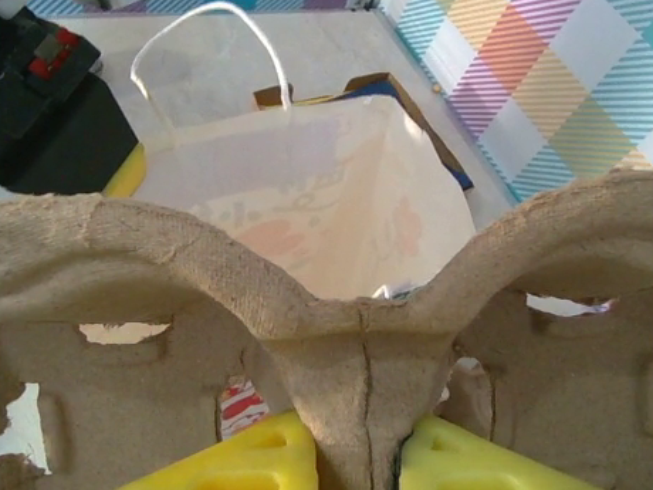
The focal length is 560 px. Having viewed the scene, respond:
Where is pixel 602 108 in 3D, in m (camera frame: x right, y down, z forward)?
(0.335, -0.166, 0.656)

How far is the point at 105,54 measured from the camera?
0.695 meters

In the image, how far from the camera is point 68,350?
120 millimetres

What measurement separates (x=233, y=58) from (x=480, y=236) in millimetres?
740

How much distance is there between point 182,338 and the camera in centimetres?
11.5

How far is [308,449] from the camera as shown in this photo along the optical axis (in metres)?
0.077

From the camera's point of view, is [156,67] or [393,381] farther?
[156,67]

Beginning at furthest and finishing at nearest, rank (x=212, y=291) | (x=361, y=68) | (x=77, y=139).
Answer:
(x=361, y=68) > (x=77, y=139) > (x=212, y=291)

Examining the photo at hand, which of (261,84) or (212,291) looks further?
(261,84)

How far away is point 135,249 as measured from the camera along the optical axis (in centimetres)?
7.6

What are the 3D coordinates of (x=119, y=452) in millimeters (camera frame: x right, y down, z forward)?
(-45, 46, 125)

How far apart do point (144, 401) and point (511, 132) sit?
2.476ft

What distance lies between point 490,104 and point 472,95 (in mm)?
39

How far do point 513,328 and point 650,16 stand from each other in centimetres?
62.5

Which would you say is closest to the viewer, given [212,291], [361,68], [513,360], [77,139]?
[212,291]

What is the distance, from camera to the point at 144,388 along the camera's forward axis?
0.398 ft

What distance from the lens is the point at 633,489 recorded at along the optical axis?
0.124 meters

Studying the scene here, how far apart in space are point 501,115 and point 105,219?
0.794 m

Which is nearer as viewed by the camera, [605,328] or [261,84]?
[605,328]

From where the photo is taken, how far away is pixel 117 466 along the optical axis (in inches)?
4.95

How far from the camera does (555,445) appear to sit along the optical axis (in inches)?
4.74

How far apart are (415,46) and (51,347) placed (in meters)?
0.895

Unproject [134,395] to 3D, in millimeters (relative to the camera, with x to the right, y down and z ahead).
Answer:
(-41, 32, 122)
